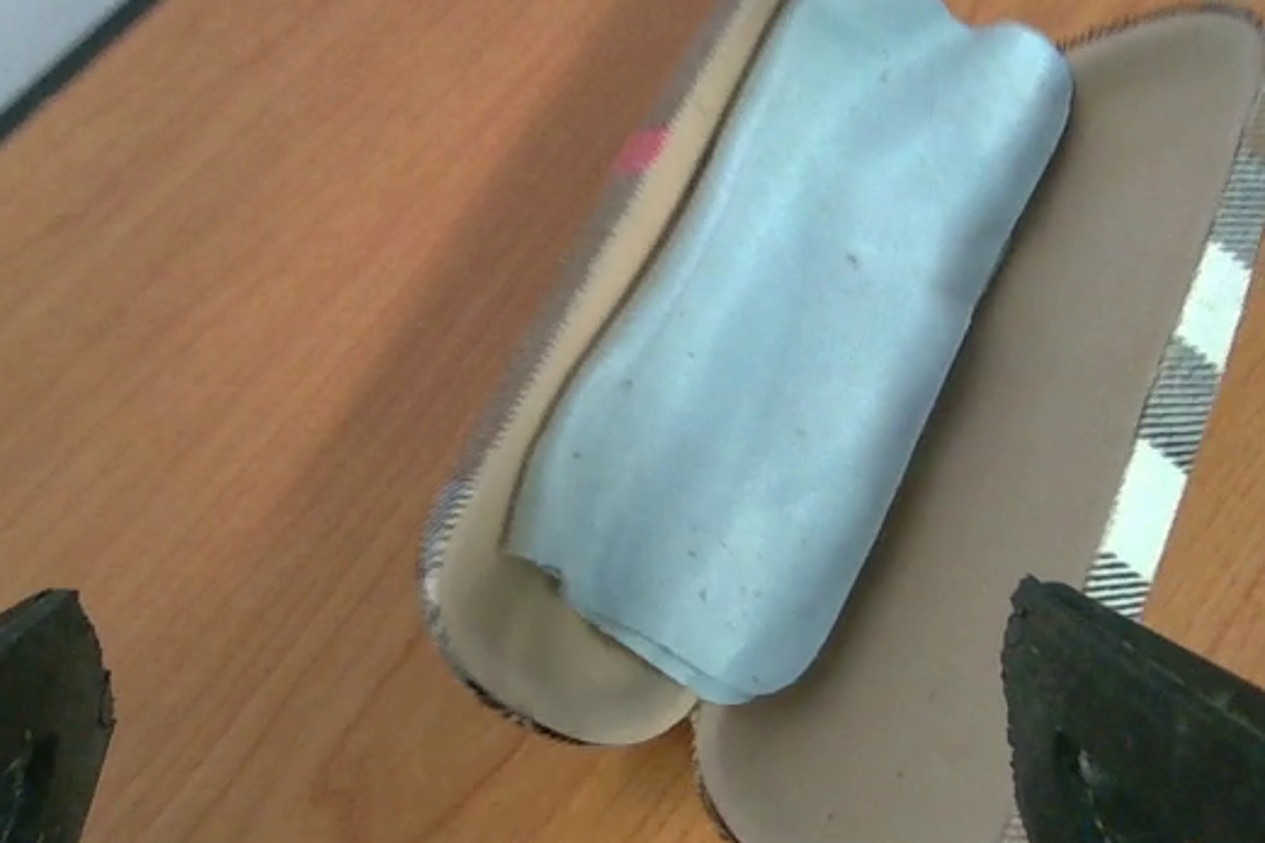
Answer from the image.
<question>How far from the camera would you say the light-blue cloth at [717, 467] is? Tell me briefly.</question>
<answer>The estimated depth of the light-blue cloth at [717, 467] from the camera is 165 mm.</answer>
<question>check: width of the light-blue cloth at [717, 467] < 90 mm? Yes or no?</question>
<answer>Yes</answer>
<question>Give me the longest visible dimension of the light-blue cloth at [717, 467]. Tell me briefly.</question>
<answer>In real life, the light-blue cloth at [717, 467] is about 136 mm long.</answer>
